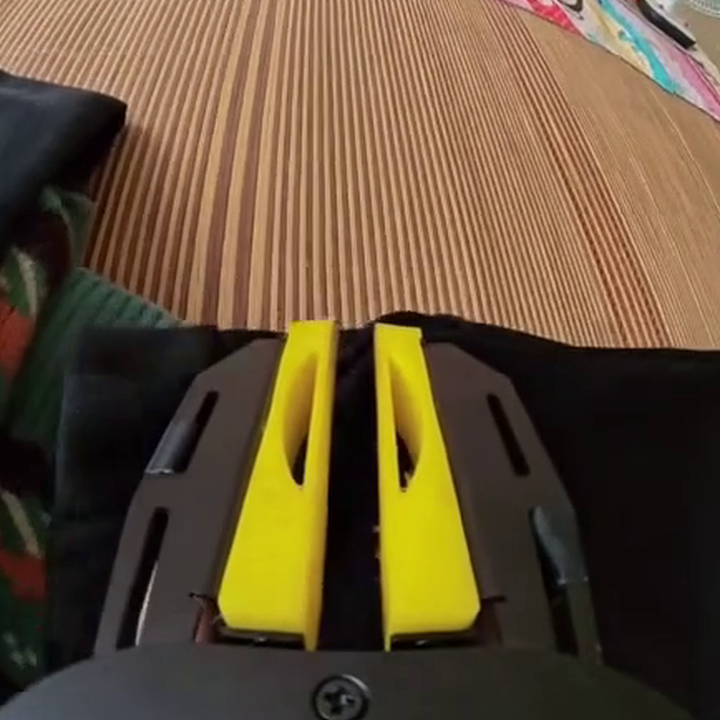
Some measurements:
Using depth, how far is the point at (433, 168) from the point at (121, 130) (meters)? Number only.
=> 0.252
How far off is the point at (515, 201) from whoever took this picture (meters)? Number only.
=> 0.400
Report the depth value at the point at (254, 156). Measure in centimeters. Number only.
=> 31.5
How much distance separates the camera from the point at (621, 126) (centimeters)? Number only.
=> 57.0
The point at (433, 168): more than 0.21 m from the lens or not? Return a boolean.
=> True
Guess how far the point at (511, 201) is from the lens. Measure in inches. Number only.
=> 15.6
